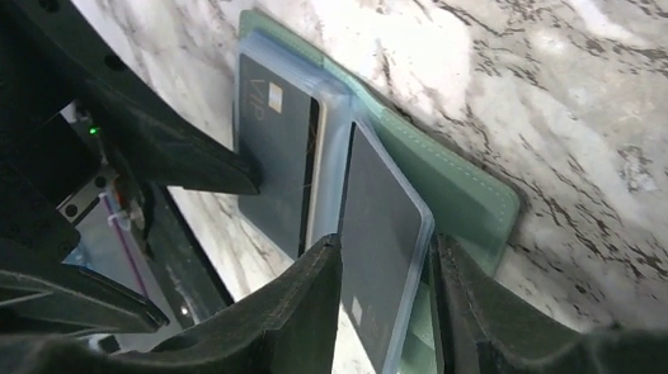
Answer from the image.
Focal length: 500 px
1. If the dark VIP card near [280, 117] tows the grey card near [386, 222] behind it, which way is the pair heading in the image, right or left?
left
2. A hand sweeping in sideways from the left side of the frame would come level with which one first, the dark VIP card near [280, 117] or the grey card near [386, 222]?
the dark VIP card
